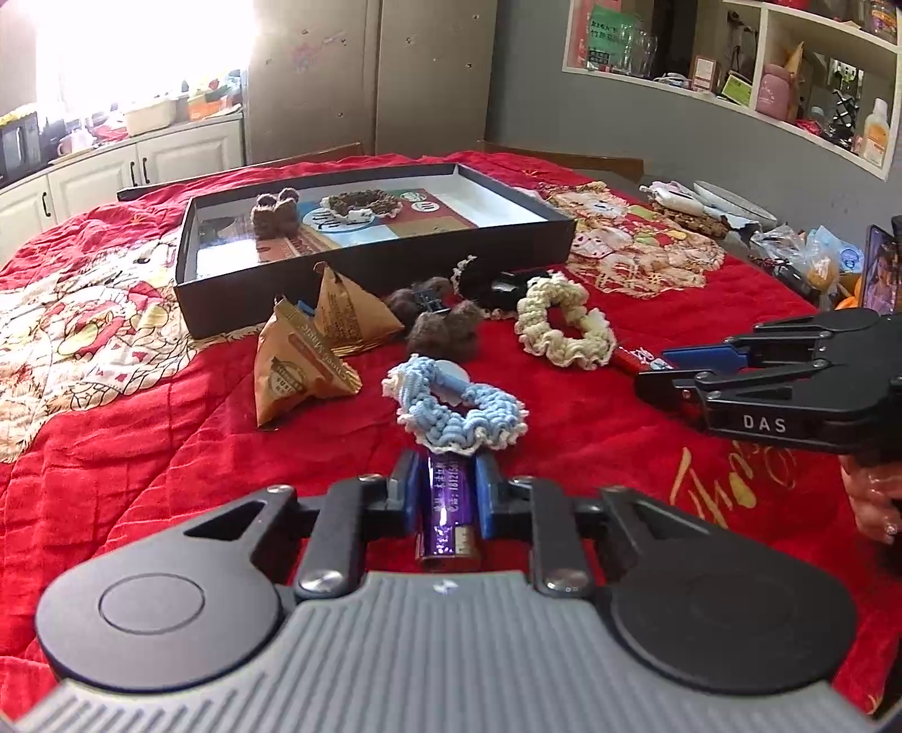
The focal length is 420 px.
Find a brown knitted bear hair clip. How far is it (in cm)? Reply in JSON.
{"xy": [440, 332], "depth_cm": 22.8}
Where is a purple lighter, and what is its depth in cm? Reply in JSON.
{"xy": [446, 538], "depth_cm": 12.2}
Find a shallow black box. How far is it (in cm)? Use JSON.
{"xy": [226, 301], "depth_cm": 23.5}
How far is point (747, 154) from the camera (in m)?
0.726
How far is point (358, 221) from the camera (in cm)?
38.7
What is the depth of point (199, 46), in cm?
131.2
